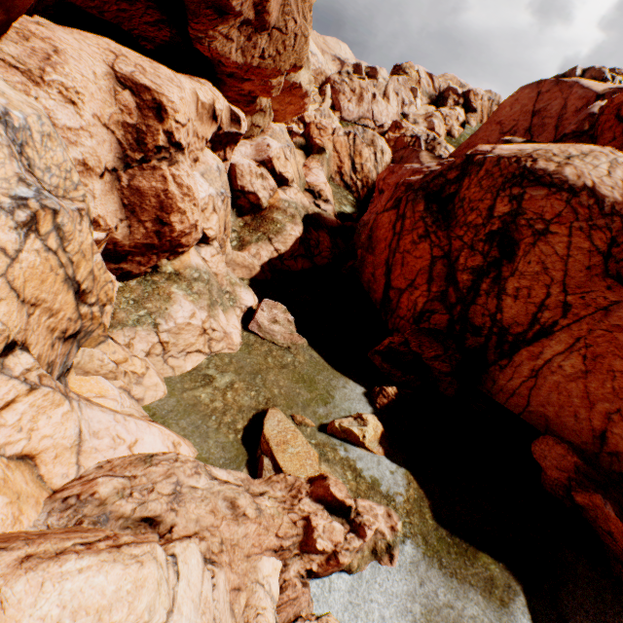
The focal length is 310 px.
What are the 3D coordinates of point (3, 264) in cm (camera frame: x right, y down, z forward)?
(-595, -91, 602)

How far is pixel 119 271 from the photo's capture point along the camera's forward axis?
13164mm

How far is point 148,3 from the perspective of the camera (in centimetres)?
1315

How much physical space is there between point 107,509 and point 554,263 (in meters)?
18.8

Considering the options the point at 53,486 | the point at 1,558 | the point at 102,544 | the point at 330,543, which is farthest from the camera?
the point at 330,543

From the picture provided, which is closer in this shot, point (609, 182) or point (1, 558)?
point (1, 558)

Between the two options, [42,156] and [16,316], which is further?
[42,156]

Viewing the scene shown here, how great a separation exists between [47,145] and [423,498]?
15.6 meters

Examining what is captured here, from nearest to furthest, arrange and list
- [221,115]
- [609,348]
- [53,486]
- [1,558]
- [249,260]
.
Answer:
[1,558]
[53,486]
[609,348]
[221,115]
[249,260]

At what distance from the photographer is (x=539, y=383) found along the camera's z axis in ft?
49.4

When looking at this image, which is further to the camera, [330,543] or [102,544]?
[330,543]

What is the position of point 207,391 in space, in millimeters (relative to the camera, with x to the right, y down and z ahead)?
(-4537, 3515, 13633)

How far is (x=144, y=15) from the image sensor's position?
44.0 ft

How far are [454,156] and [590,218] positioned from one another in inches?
1315

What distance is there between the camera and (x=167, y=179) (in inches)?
468

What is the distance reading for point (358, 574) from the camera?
30.8 ft

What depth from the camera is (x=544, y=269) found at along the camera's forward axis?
14859 mm

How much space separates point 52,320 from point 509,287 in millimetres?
18526

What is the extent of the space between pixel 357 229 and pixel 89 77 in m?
20.2

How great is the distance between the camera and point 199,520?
7.33 metres

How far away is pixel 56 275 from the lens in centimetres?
759

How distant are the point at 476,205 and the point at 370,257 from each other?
29.0 ft

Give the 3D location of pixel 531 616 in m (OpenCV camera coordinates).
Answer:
(6.20, 8.62, 8.80)
